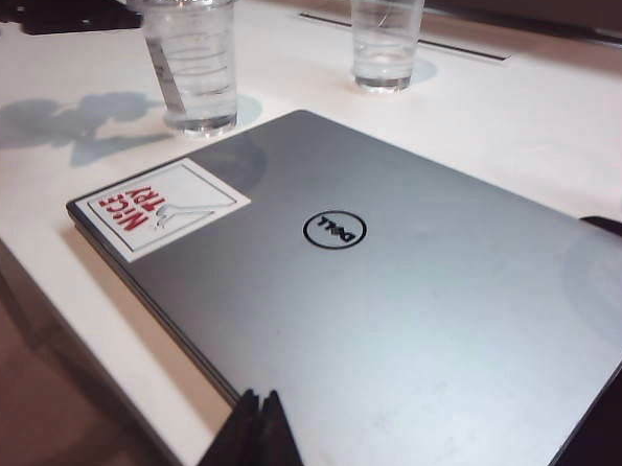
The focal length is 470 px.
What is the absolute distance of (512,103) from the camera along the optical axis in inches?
19.31

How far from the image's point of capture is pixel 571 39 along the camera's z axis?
2.137 feet

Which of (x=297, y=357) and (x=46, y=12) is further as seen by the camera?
(x=46, y=12)

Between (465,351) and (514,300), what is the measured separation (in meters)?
0.046

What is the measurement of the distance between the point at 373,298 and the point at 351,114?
28.2 cm

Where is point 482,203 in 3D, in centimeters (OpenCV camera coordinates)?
(11.2, -2.0, 31.3)

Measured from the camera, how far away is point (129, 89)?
0.554 m

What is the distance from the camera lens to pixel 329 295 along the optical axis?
0.826 ft

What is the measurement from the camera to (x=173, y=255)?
0.283 meters

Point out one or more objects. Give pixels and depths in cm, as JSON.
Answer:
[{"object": "cup", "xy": [192, 55], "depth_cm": 40.2}]

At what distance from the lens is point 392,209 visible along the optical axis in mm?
311

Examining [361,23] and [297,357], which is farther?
[361,23]

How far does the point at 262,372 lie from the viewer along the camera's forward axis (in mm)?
217

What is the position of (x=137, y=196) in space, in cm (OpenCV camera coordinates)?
(-12.3, -2.6, 33.5)

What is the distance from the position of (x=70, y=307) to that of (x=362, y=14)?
39.0cm

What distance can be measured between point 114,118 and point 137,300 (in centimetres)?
27.9

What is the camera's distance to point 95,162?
0.419m

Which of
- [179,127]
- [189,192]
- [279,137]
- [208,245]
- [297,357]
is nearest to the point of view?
[297,357]
